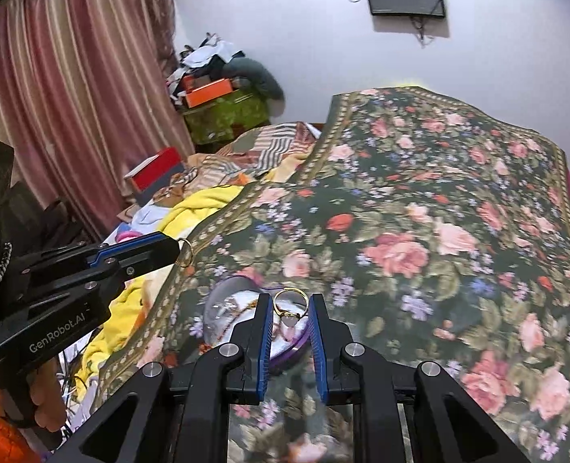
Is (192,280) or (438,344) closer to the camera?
(438,344)

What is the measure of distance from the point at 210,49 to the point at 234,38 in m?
0.283

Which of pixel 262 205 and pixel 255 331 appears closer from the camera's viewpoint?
pixel 255 331

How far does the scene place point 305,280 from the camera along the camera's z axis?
9.98 inches

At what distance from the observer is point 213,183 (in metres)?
0.796

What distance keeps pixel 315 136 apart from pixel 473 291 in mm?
892

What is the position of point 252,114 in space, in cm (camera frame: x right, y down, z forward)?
(-22.0, -79.8, 155.3)

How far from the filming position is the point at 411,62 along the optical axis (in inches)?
38.88

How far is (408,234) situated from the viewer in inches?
9.43

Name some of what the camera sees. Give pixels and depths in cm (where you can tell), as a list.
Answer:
- clear round jewelry case (229, 317)
- floral bedspread (436, 237): 23.2 cm

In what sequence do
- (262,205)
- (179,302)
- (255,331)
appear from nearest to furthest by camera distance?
(255,331) → (179,302) → (262,205)

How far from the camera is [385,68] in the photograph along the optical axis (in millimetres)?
1097

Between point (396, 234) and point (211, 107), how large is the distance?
147.3cm

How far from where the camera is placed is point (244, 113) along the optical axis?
1491 mm

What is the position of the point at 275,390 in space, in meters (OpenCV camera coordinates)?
(-0.008, 0.131, 0.176)

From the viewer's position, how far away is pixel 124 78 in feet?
3.987

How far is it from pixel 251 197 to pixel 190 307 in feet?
0.677

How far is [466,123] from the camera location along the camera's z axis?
49.7 centimetres
